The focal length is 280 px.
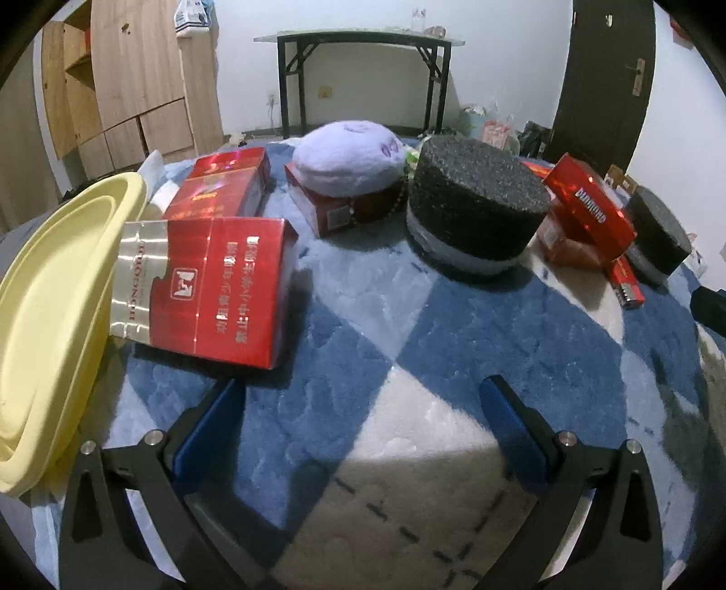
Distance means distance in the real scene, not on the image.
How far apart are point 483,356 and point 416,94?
1898mm

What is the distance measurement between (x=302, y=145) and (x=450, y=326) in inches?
4.30

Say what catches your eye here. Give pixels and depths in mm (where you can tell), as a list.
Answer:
- yellow tray (50, 291)
- purple plush (350, 157): 108 mm
- red-and-silver carton (204, 286): 94 mm
- black foam disc (477, 200): 86 mm

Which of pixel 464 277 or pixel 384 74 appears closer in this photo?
pixel 464 277

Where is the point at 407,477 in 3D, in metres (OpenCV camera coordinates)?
(0.017, 0.064, 0.084)

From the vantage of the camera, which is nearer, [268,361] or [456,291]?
[268,361]

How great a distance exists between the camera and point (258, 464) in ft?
0.283

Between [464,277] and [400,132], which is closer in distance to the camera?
[464,277]

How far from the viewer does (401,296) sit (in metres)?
0.127

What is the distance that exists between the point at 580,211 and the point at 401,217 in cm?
10.1

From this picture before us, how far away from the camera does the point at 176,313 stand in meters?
0.094

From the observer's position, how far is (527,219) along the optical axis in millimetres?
87

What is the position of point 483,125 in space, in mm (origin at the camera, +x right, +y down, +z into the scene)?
(772, -1075, 1360)

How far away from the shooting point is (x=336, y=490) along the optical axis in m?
0.082

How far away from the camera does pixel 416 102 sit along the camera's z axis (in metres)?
1.461

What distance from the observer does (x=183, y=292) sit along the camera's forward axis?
3.71 inches

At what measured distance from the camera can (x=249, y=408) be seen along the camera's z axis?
9.8 cm

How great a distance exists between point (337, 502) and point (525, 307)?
0.120m
